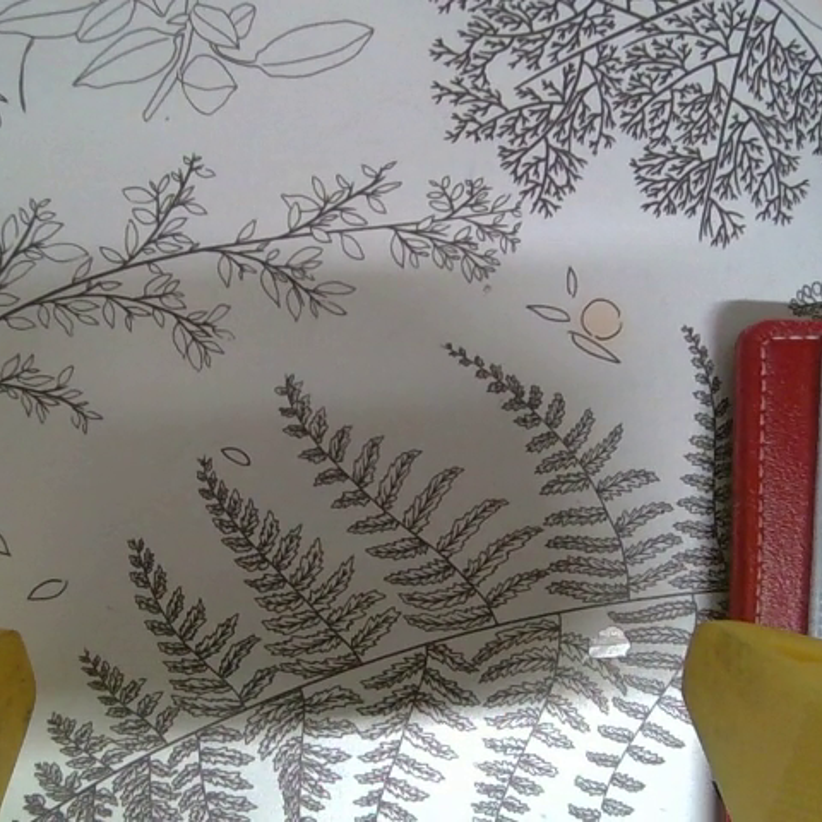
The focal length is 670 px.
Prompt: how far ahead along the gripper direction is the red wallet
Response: about 3.5 centimetres

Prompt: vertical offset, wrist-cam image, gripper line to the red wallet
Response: up by 3.0 centimetres

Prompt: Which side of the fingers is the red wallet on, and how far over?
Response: right by 7.1 centimetres

